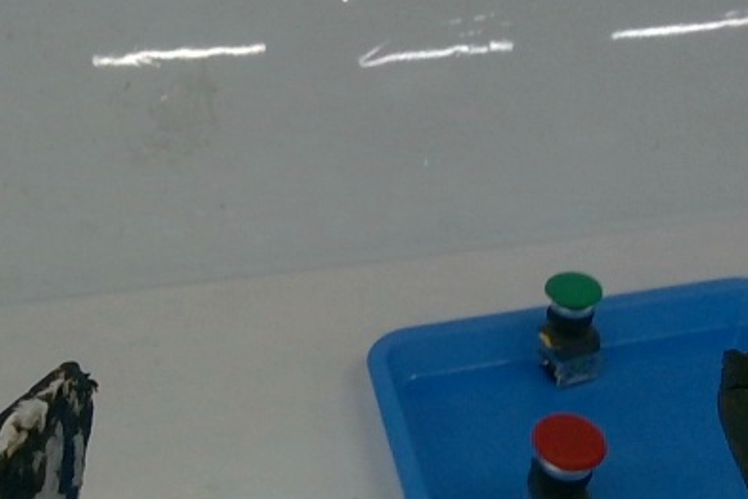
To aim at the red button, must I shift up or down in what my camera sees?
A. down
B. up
A
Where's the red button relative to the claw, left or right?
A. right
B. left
A
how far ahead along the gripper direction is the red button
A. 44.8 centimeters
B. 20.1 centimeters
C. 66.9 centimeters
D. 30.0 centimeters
B
